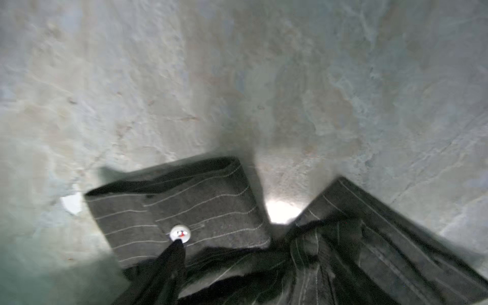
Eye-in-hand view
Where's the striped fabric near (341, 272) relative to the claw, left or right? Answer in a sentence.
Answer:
The striped fabric near (341, 272) lies to the gripper's right.
